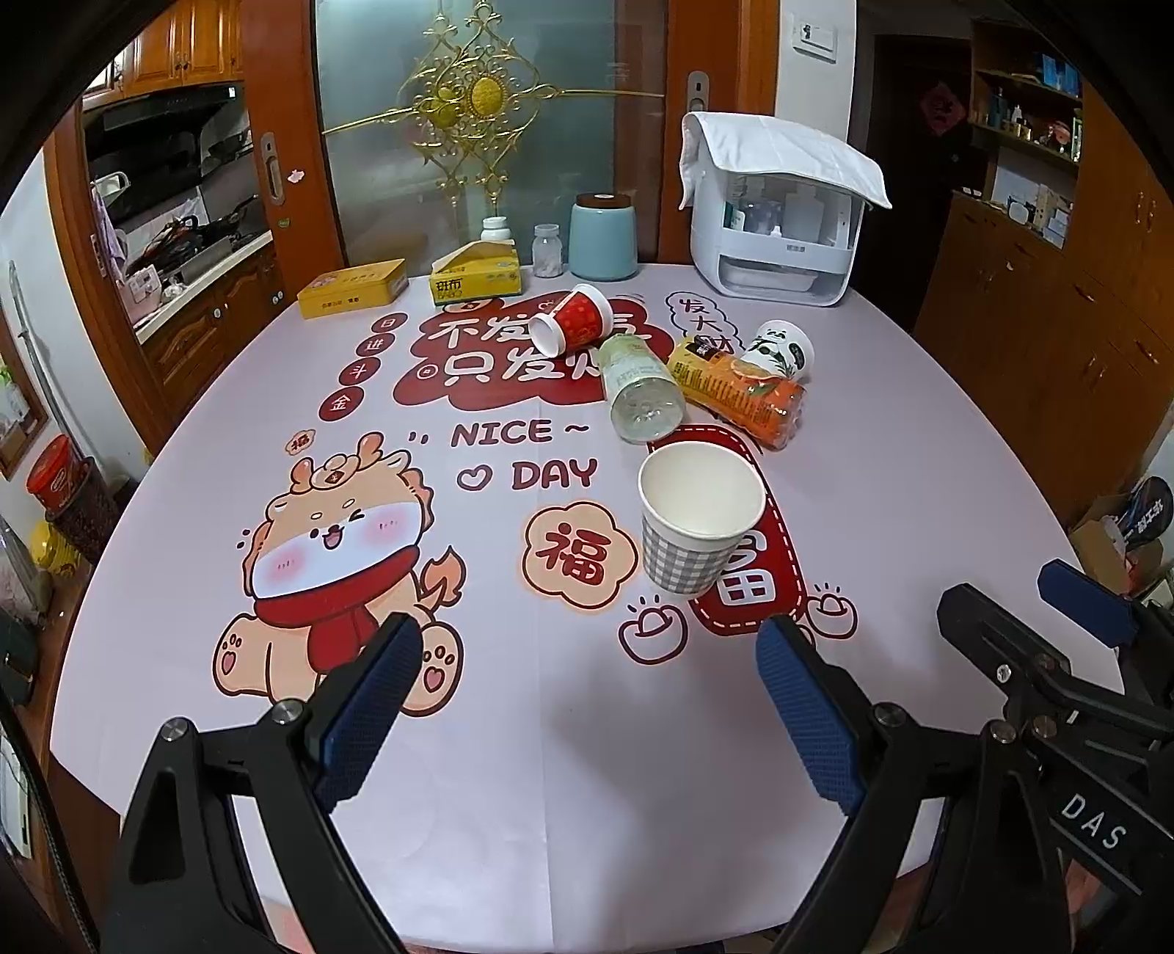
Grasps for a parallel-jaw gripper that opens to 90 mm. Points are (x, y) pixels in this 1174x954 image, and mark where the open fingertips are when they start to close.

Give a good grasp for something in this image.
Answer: [[623, 505], [760, 545]]

